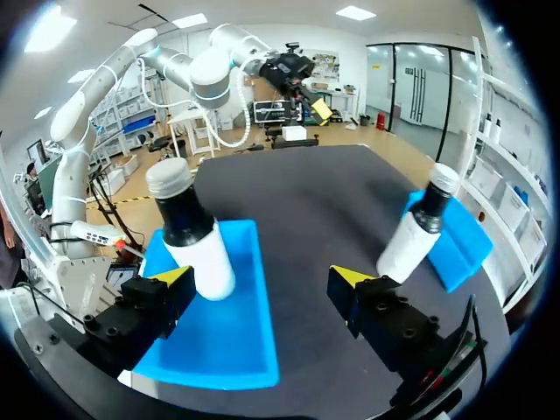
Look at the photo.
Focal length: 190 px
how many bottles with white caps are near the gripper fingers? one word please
two

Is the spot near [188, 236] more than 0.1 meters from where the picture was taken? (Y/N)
Y.

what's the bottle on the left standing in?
it's in a blue tray.

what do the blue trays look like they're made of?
they look like they're made of plastic.

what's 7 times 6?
it's 42

